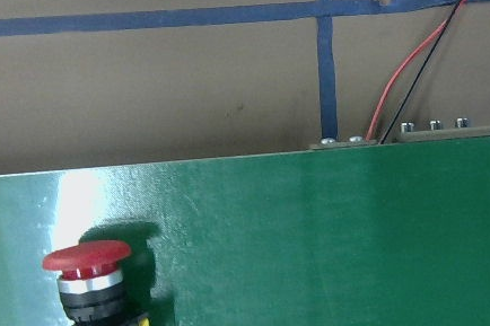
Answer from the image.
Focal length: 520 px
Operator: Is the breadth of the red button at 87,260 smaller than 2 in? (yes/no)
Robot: yes
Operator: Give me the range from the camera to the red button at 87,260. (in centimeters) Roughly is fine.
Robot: 24 cm
